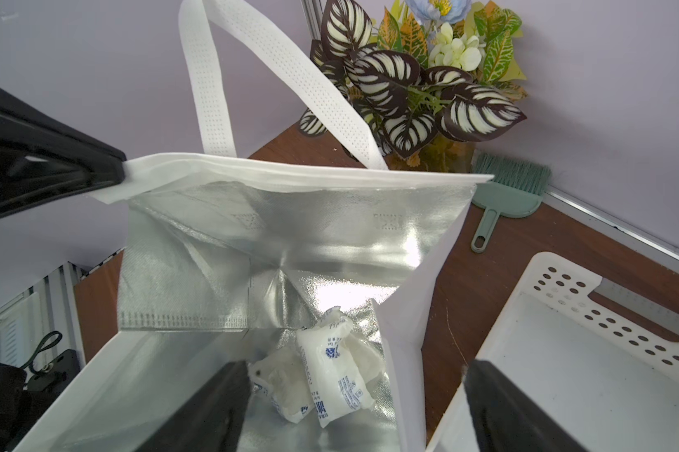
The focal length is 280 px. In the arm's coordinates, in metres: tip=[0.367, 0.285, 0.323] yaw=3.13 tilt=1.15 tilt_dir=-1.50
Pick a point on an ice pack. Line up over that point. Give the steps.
Ice pack: pixel (333, 378)
Going straight down, the gripper lands at: (392, 437)
Gap right in the image ≈ -0.056 m
Gap up in the image ≈ 0.045 m
Image right, in the arm's axes = (cos(yaw), sin(yaw)) = (cos(3.13), sin(3.13)) = (-1.000, 0.012)
Image up, in the arm's axes = (-sin(yaw), cos(yaw)) = (-0.012, -1.000)
Move = gap right · image right + gap up · image up = -0.056 · (-1.000, 0.012) + 0.045 · (-0.012, -1.000) = (0.055, -0.046) m
New position = tip + move = (0.367, 0.285) + (0.055, -0.046) = (0.422, 0.239) m
Length of the move = √(0.055² + (-0.046)²) = 0.072 m
Already lined up (within 0.02 m)? 0.072 ≥ 0.02, so no
